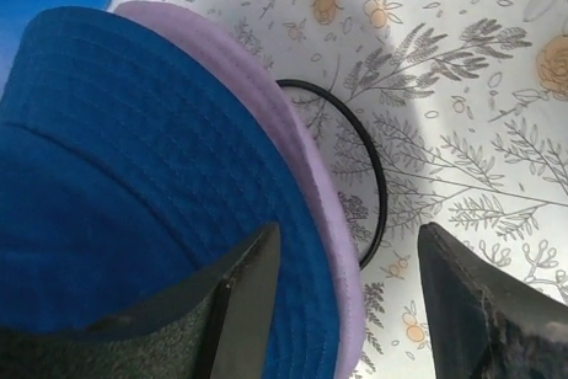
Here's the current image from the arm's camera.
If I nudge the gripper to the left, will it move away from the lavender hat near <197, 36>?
No
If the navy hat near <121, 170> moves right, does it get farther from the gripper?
No
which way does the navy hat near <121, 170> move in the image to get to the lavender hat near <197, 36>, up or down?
Up
